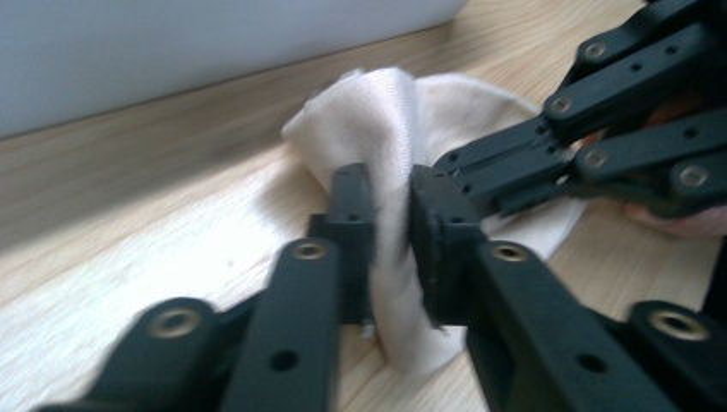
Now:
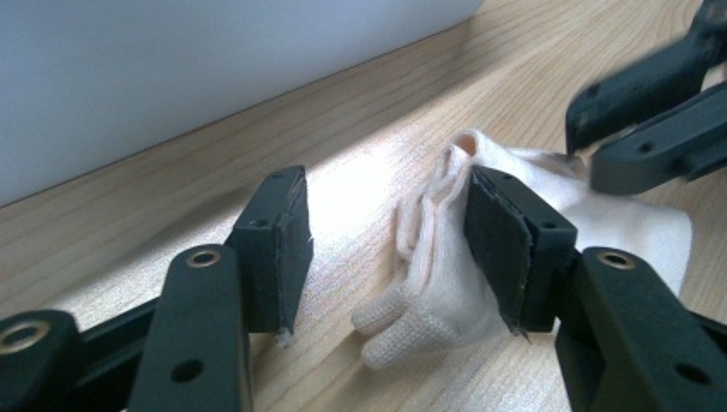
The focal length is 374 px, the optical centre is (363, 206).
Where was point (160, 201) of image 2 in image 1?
[158, 150]
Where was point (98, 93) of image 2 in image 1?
[115, 34]
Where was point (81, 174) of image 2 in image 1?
[84, 116]
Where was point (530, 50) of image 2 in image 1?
[503, 55]
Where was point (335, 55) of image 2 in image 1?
[328, 36]
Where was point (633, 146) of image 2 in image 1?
moved
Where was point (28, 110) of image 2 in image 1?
[50, 40]
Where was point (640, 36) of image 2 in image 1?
hidden
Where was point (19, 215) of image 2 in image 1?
[20, 149]
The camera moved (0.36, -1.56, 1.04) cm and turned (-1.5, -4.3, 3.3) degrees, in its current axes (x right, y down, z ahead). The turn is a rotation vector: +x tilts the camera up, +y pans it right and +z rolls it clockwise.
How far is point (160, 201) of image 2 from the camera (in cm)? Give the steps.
Same point in image 1: (158, 150)
Lens distortion: small
With the camera's turn undone = (158, 150) rotated by (1.5, 4.3, -3.3) degrees = (189, 153)
Parallax in y = 153 - 201 = -48 px
Pixels from centre = 153 - 206 = -53 px
Depth = (focal length · move down - pixels from centre · move ahead) / parallax = (374 · (-1.56) - (-53) · 1.04) / (-48) = (-583.44 - (-55.12)) / (-48) = -528.32 / (-48) = 11.0 cm
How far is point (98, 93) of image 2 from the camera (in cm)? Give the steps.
Same point in image 1: (115, 34)
Lens distortion: small
With the camera's turn undone = (115, 34) rotated by (1.5, 4.3, -3.3) degrees = (142, 44)
Parallax in y = 44 - 93 = -49 px
Pixels from centre = 44 - 206 = -162 px
Depth = (focal length · move down - pixels from centre · move ahead) / parallax = (374 · (-1.56) - (-162) · 1.04) / (-49) = (-583.44 - (-168.48)) / (-49) = -414.96 / (-49) = 8.5 cm
